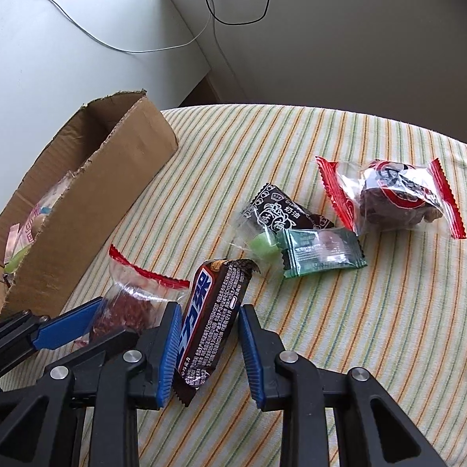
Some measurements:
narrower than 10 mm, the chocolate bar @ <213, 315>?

No

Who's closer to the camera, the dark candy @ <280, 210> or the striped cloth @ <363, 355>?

The striped cloth

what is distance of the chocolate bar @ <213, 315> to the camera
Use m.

0.109 m

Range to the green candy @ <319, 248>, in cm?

11.4 cm

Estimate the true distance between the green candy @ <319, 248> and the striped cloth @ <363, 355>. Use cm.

5.9 cm

